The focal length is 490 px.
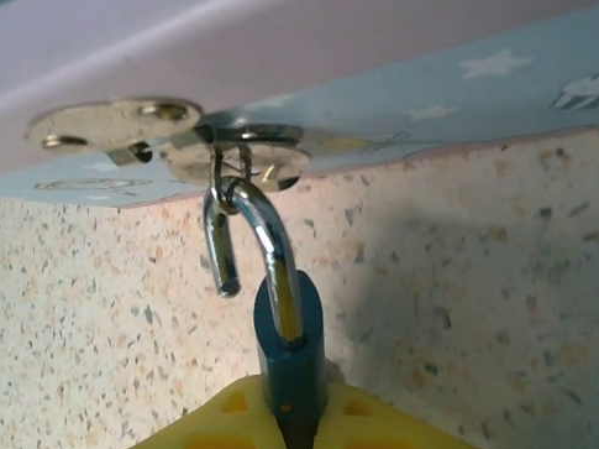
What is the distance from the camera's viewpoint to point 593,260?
0.083 m

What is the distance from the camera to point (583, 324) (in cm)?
8.3

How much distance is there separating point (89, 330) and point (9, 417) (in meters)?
0.061

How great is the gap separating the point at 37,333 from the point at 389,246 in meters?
0.134

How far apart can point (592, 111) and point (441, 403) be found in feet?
0.195

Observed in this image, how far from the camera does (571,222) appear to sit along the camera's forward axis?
8.5 cm

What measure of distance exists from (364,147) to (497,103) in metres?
0.024

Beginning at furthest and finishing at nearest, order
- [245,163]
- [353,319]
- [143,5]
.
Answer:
1. [353,319]
2. [245,163]
3. [143,5]

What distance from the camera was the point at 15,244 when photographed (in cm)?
17.7

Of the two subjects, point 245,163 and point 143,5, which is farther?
point 245,163

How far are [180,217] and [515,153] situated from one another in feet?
0.282

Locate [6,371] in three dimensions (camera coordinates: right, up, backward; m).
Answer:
(-0.110, -0.055, -0.178)

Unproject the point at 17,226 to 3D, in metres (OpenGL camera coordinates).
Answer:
(-0.104, -0.001, -0.177)

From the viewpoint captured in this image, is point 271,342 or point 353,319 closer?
point 271,342

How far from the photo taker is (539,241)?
8.8 centimetres

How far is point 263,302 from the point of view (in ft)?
0.265

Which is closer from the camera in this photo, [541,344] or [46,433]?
[541,344]

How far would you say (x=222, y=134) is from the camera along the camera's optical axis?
0.065 metres

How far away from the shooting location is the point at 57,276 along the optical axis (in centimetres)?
16.3

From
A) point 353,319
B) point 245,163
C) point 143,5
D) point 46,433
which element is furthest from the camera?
point 46,433

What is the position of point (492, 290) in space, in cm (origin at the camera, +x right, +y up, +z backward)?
(3.6, -1.2, -9.1)

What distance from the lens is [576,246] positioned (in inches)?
3.33
